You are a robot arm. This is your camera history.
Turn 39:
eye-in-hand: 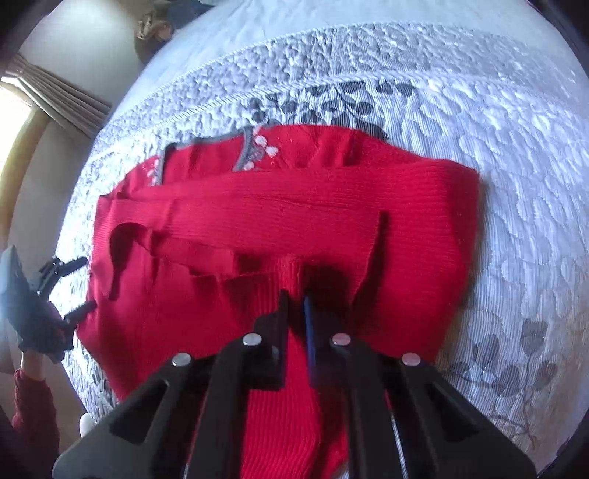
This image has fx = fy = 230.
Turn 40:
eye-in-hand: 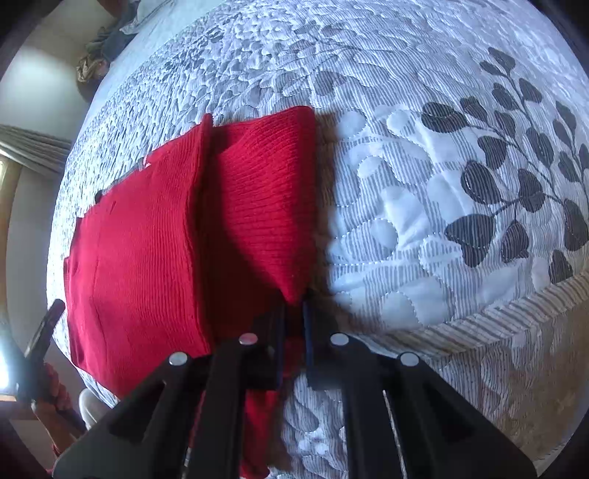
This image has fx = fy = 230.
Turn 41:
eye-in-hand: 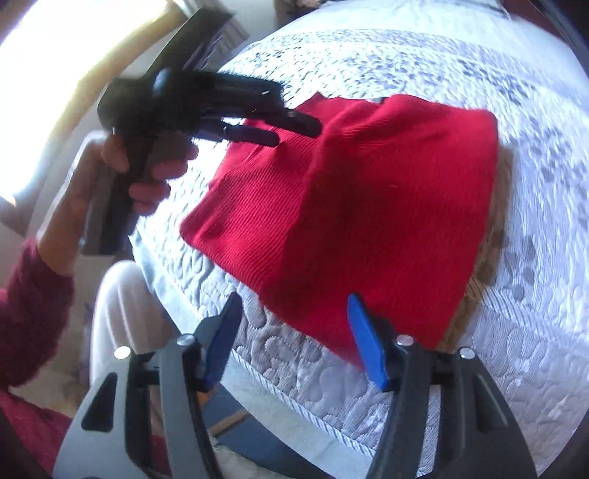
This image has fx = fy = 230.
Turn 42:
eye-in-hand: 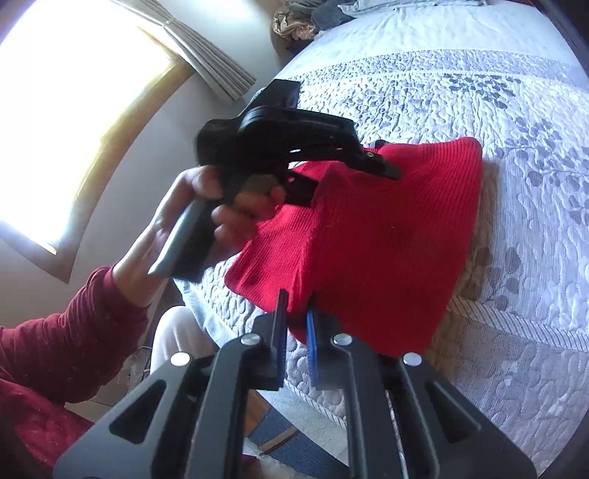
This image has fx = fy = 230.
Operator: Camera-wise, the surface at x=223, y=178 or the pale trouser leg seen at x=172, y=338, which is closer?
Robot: The surface at x=223, y=178.
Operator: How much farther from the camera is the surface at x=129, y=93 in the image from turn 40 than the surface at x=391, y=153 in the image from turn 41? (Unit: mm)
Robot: 164 millimetres.
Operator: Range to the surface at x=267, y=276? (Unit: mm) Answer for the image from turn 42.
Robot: About 299 millimetres.
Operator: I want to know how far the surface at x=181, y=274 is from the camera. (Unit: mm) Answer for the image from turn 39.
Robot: About 175 millimetres.
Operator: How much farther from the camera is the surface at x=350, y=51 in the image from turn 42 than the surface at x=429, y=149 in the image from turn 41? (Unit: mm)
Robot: 431 millimetres.
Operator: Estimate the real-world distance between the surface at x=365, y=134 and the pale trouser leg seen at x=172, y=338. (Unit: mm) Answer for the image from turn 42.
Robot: About 512 millimetres.
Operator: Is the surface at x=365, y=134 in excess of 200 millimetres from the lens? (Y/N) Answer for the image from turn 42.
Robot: Y.
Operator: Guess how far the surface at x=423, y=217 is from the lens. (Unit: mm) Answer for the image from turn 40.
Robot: About 86 millimetres.
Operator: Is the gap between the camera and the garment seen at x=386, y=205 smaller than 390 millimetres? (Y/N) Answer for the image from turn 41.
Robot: Y.
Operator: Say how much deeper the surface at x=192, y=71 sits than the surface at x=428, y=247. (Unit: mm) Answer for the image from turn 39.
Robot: About 237 millimetres.
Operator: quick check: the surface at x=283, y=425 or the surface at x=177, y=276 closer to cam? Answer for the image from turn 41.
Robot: The surface at x=283, y=425.
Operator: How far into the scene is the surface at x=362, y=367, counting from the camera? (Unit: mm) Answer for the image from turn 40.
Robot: About 62 millimetres.
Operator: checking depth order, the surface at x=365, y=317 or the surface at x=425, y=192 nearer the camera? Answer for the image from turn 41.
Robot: The surface at x=365, y=317.
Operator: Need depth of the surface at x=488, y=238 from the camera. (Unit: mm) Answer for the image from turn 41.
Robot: About 144 millimetres.
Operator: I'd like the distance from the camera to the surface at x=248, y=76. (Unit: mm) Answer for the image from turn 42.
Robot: About 1116 millimetres.
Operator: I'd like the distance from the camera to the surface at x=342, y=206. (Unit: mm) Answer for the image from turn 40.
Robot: About 103 millimetres.
